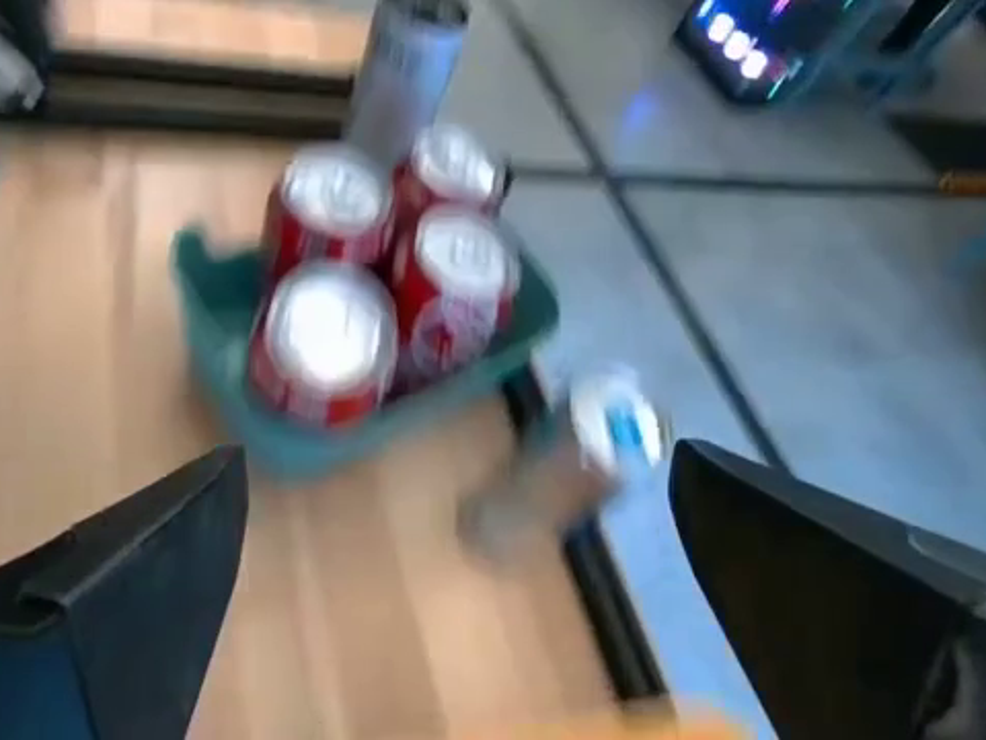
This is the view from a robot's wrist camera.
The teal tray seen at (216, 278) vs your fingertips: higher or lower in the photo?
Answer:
higher
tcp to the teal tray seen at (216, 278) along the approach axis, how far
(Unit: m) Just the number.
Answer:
0.267
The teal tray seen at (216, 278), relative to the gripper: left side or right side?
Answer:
left
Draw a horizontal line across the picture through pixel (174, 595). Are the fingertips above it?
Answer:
yes
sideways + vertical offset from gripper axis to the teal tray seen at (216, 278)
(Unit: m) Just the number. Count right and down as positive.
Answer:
-0.110, 0.029
